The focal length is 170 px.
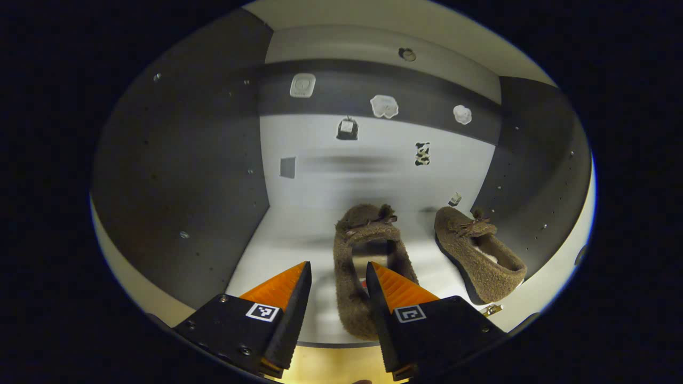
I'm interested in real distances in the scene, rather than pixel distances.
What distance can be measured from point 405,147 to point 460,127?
0.131 meters

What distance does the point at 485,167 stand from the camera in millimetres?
284

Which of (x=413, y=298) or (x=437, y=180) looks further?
(x=437, y=180)

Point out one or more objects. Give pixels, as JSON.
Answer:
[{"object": "shoe cabinet", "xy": [176, 160]}]

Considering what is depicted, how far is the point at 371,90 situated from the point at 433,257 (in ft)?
1.021

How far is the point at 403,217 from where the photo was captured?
31.9cm

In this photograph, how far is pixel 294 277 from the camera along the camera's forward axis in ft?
0.366

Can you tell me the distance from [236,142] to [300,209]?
18.9 centimetres

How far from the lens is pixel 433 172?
296 millimetres

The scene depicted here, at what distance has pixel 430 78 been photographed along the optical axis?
19.7 cm

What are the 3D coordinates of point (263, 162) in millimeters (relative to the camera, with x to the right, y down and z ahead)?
(-142, -67, 283)

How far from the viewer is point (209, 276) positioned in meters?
0.123

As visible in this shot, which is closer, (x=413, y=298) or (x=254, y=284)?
(x=413, y=298)

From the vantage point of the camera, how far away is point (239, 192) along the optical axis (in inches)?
8.25

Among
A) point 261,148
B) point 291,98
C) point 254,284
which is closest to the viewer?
point 254,284

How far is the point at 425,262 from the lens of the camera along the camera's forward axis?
213mm

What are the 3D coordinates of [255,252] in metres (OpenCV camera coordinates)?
(-0.126, 0.095, 0.214)

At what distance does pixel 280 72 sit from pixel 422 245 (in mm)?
393
